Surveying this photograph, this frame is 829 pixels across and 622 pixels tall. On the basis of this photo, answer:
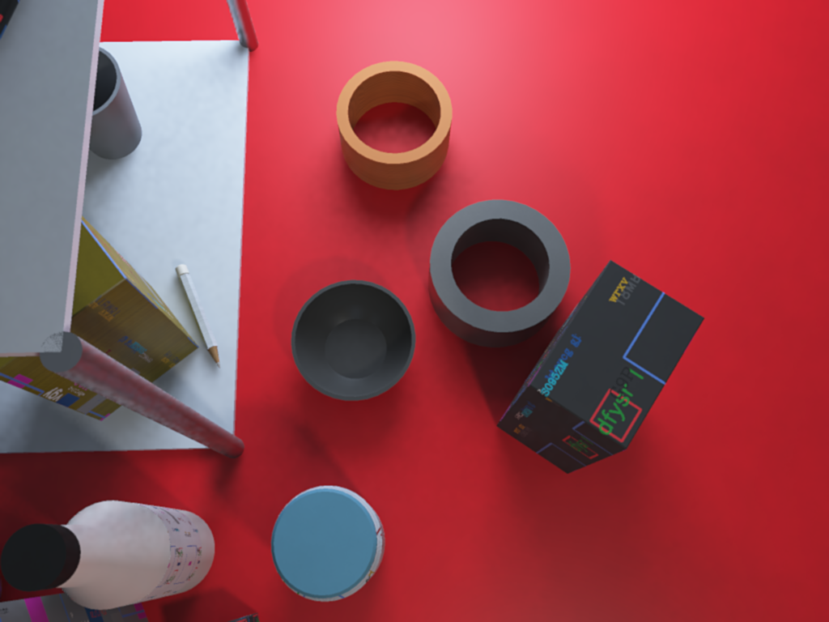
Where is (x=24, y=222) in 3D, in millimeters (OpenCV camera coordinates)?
(-157, -36, 314)

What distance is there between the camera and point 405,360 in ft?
1.955

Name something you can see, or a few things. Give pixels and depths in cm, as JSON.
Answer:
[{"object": "pencil", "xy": [197, 312], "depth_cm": 61.9}]

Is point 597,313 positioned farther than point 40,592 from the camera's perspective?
No

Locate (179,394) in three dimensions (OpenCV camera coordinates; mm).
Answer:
(-184, 65, 609)

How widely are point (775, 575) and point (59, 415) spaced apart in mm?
557

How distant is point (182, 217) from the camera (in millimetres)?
651

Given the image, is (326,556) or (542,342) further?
(542,342)

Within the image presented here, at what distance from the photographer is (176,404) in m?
0.423

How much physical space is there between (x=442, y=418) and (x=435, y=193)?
19.2cm

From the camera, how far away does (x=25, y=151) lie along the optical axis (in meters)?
0.323

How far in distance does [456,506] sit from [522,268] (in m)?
0.201

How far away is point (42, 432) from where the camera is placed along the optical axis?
0.599 meters

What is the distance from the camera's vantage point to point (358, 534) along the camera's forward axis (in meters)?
0.482

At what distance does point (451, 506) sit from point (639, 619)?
15.9 cm

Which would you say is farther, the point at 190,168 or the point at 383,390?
the point at 190,168

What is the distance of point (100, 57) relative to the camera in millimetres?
610

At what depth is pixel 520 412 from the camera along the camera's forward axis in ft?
1.715
